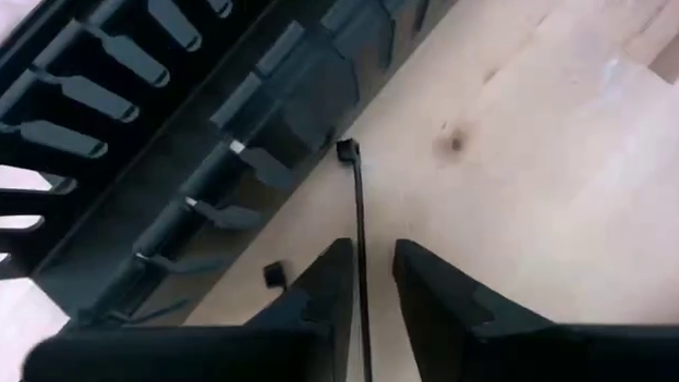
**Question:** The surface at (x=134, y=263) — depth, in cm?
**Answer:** 7.1 cm

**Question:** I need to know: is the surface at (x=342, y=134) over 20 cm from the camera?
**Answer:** no

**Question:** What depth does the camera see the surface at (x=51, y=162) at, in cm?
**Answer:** 9.6 cm

